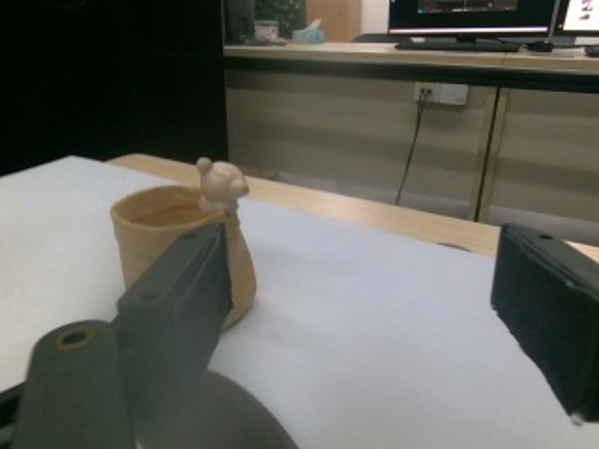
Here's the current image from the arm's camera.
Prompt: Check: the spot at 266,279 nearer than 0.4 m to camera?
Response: Yes

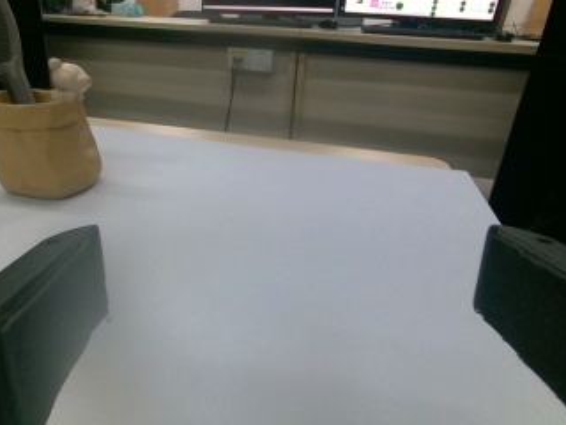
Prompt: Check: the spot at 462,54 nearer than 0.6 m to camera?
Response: No

